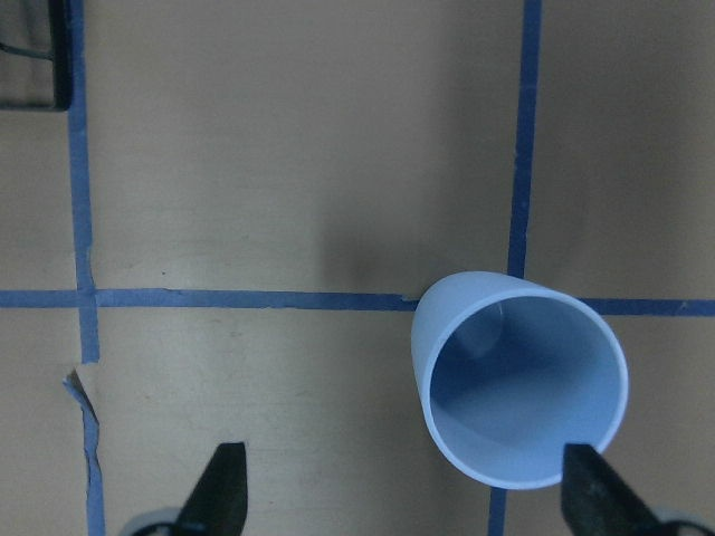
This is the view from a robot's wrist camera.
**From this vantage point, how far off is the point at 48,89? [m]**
0.267 m.

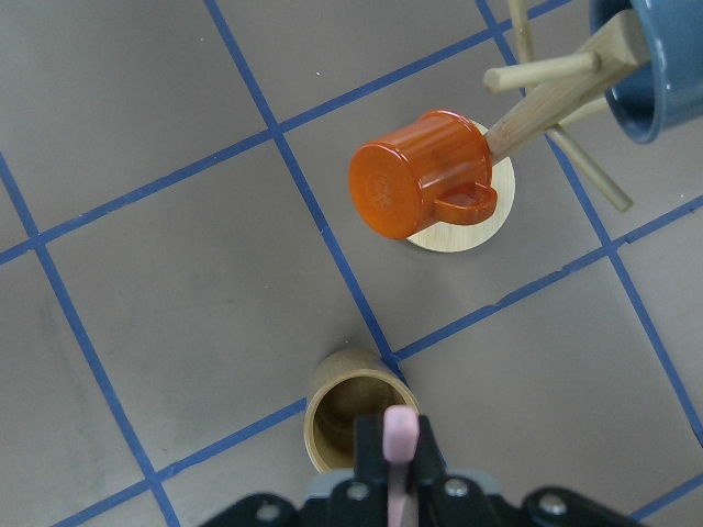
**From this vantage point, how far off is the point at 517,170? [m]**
0.485 m.

